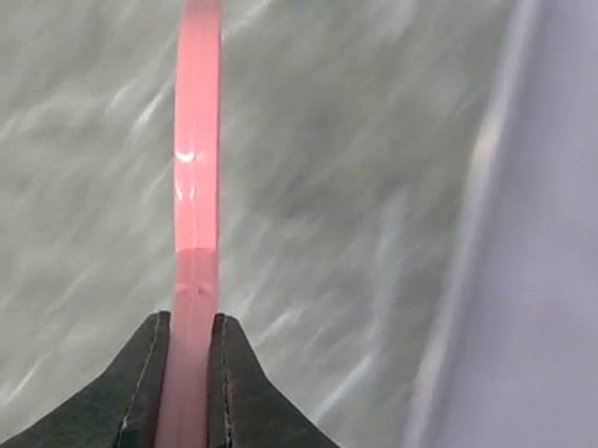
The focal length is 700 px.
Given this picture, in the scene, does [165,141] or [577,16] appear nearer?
[165,141]

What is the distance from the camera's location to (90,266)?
34.6 cm

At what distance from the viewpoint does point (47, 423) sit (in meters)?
0.084

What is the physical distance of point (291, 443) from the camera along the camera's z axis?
3.15 inches

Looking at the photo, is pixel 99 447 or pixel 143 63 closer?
pixel 99 447

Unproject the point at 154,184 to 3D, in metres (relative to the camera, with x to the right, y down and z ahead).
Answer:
(-0.073, -0.020, 0.349)

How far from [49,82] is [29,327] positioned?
12.2 centimetres

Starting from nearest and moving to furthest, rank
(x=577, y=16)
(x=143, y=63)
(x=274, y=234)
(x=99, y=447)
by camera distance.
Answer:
(x=99, y=447) → (x=143, y=63) → (x=274, y=234) → (x=577, y=16)

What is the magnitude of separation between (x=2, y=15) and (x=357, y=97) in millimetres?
180

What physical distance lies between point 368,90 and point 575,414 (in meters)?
0.192

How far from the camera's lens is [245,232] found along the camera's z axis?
0.367 meters

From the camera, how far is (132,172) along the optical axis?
34.5 cm

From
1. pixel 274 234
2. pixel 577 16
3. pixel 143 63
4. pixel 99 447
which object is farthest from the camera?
pixel 577 16

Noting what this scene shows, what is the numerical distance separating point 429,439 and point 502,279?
10.6 cm

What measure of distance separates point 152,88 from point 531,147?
0.211 meters

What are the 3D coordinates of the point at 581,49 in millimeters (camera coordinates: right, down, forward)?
(149, -93, 394)

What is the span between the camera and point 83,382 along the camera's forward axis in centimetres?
35.4

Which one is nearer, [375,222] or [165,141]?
[165,141]

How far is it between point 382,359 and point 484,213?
100 millimetres

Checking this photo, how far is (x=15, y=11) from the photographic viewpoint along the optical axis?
0.318m

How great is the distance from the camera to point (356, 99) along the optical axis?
37.3 centimetres

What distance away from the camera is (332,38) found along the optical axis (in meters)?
0.364

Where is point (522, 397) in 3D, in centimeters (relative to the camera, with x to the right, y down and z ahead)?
(12.0, 9.5, 39.5)
